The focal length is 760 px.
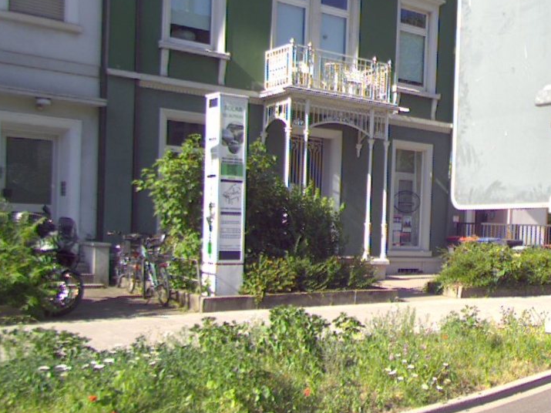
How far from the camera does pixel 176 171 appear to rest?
1377 centimetres

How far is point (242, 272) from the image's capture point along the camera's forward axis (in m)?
13.3

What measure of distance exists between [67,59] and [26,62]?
2.46 ft

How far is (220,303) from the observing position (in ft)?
42.0

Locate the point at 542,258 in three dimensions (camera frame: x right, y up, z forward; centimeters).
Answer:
(620, -115, 1705)

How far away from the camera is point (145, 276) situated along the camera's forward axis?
14367 mm

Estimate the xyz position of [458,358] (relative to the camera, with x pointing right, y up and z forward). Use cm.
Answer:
(205, -165, 837)

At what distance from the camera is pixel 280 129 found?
1875 cm

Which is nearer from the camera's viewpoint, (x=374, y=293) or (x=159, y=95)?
(x=374, y=293)

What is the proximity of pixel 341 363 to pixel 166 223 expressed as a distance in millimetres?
7798

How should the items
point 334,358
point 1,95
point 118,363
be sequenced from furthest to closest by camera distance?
point 1,95 → point 334,358 → point 118,363

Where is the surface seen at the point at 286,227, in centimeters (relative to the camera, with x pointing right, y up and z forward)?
(23, -39, 1459)

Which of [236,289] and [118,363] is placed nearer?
[118,363]

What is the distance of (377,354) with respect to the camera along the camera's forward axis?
712cm

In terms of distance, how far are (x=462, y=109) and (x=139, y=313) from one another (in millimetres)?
9676

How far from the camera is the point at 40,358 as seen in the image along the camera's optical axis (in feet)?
24.3

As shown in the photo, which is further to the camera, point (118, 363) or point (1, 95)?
point (1, 95)

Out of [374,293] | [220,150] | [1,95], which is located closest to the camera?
[220,150]

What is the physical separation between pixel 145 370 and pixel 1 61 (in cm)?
1128

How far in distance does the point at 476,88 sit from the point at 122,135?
1422 cm

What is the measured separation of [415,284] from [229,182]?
6.12 metres

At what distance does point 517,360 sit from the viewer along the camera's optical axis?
8.13 m

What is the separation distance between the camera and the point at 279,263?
13.7 m
